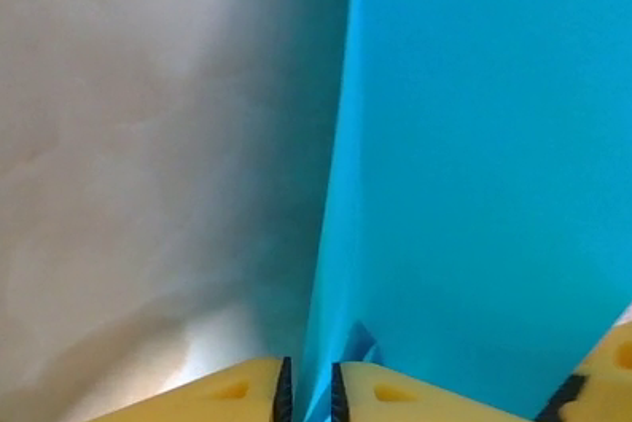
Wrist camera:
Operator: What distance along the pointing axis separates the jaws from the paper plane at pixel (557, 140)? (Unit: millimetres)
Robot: 27
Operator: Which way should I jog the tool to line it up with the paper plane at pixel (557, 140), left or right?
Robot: right
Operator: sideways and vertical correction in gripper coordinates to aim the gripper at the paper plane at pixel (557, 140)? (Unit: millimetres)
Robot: right by 41 and up by 29
